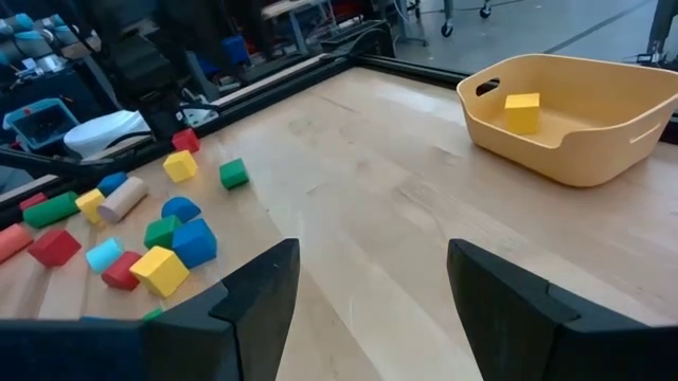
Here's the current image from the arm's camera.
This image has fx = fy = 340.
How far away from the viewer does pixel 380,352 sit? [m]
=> Around 0.209 m
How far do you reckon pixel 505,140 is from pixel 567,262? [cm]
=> Around 11.8 cm
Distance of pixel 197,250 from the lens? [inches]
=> Around 12.4 in
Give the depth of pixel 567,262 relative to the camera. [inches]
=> Around 8.8 in
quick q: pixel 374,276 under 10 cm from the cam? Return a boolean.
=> False
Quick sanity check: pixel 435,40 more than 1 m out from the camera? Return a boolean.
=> True
